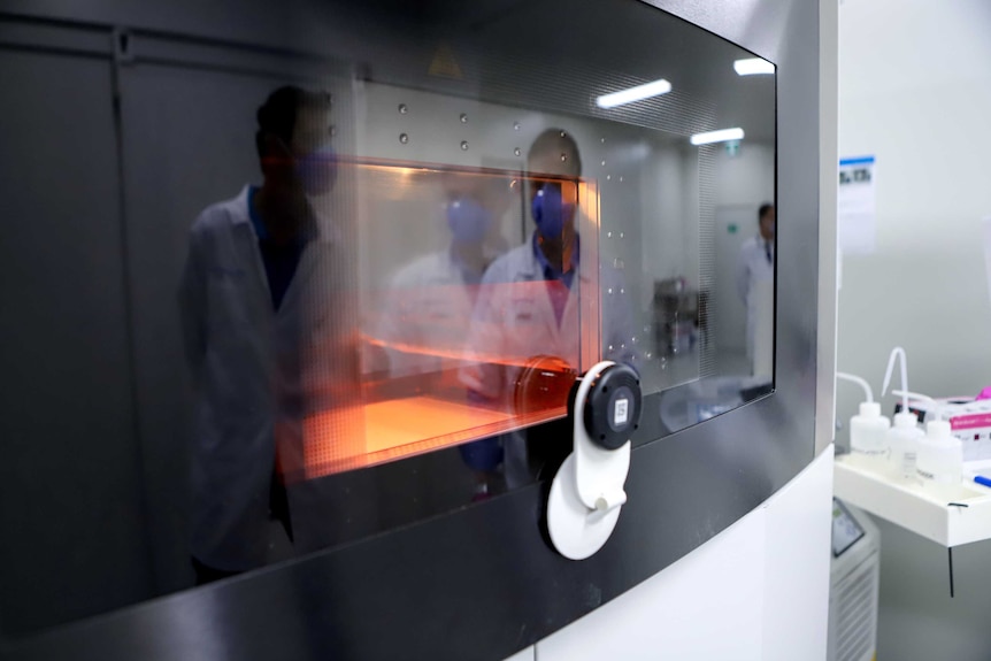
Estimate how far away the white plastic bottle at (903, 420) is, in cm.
121.0
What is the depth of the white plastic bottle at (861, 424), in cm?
129.9
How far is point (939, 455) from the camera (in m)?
1.128
